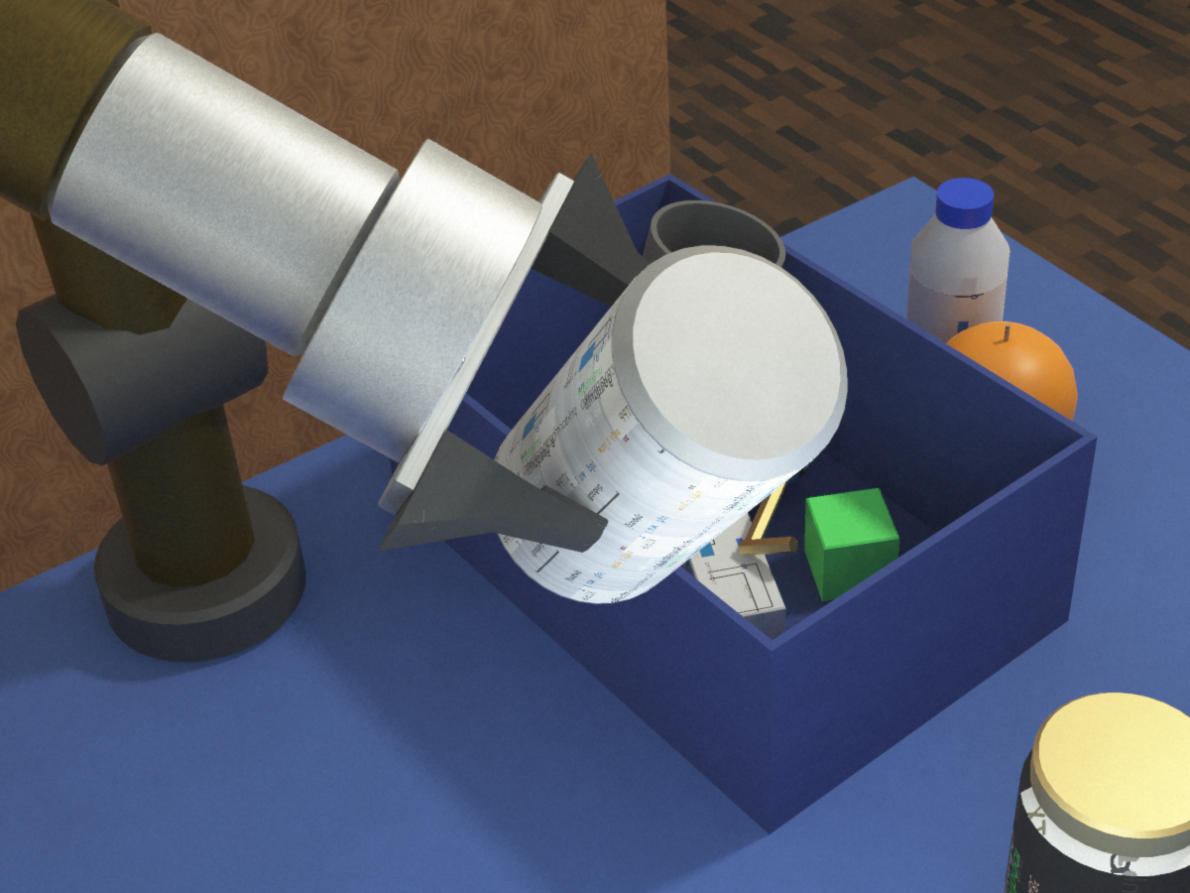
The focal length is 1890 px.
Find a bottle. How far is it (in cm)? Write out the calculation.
Location: (958, 263)
Edges: (953, 335), (966, 178)
Size in pixels = √((966 − 953)² + (335 − 178)²) = 158 px
Real size ≈ 8.6 cm
Distance = focal length × real size ÷ size in pixels = 1890 × 8.6 ÷ 158 = 102.9 cm
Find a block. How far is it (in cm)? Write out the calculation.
Location: (848, 539)
Edges: (806, 553), (893, 523)
Size in pixels = √((893 − 806)² + (553 − 523)²) = 92 px
Real size ≈ 4.7 cm
Distance = focal length × real size ÷ size in pixels = 1890 × 4.7 ÷ 92 = 96.6 cm
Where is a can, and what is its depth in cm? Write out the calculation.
Location: (677, 417)
Edges: (580, 345), (746, 511)
Size in pixels = √((746 − 580)² + (511 − 345)²) = 235 px
Real size ≈ 6.3 cm
Distance = focal length × real size ÷ size in pixels = 1890 × 6.3 ÷ 235 = 50.7 cm
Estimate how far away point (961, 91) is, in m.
2.742
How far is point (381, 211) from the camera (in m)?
0.506
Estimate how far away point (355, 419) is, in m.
0.510
